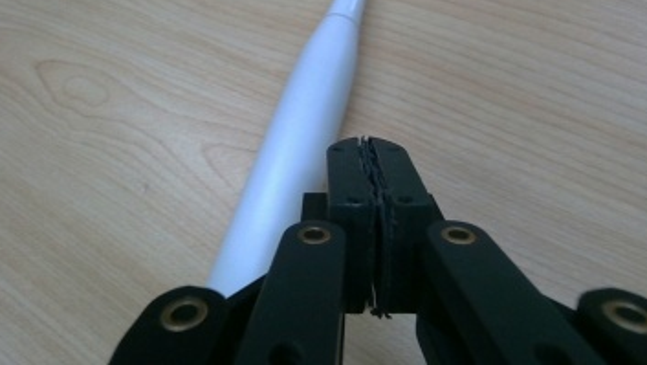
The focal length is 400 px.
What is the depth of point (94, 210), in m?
0.150
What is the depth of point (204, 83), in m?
0.173
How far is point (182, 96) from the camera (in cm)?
17.1
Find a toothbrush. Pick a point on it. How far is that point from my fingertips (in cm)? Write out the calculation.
Where the fingertips would meet: at (360, 167), depth: about 11.2 cm
Toothbrush: at (308, 109), depth: about 14.4 cm
Ahead = object depth - fingertip depth = 14.4 - 11.2 = 3.2 cm
Right of the fingertips: about -1.6 cm
Down from the fingertips: about -1.9 cm
Straight-line distance = sqrt(ahead^2 + right^2 + down^2) = sqrt(3.2^2 + (-1.6)^2 + (-1.9)^2) = 4.1 cm
